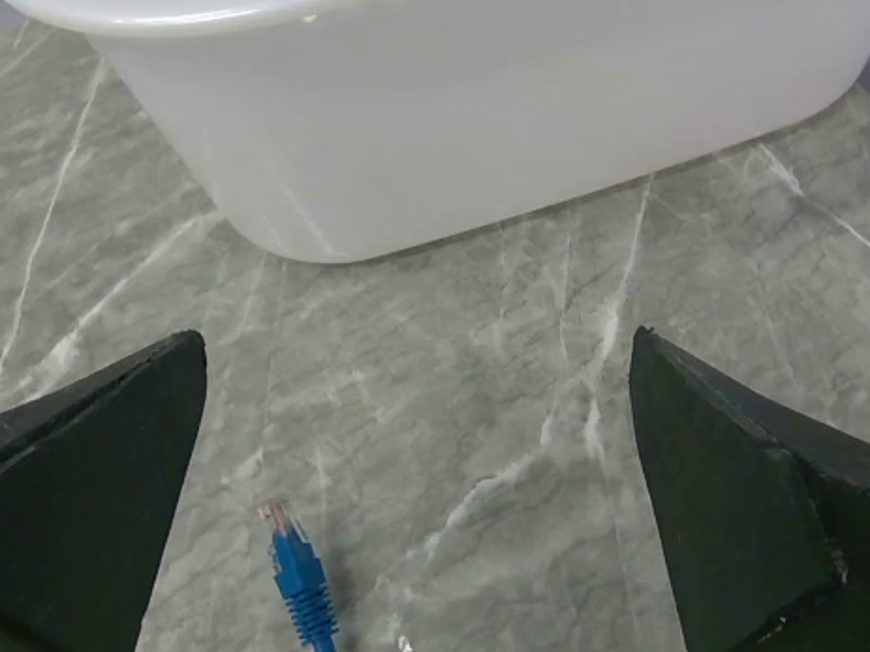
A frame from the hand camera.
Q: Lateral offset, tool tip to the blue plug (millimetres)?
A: 35 to the left
